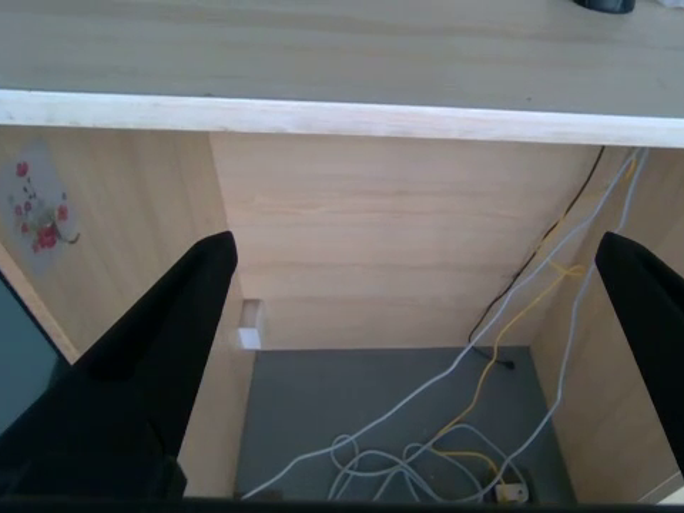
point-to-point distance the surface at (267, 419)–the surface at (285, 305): 10.5 inches
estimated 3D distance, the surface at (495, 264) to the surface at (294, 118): 33.0 inches
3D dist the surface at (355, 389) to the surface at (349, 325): 6.1 inches
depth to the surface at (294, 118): 9.7 inches
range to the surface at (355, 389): 44.4 inches
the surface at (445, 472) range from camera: 39.8 inches
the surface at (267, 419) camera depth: 42.8 inches
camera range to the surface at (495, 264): 39.3 inches
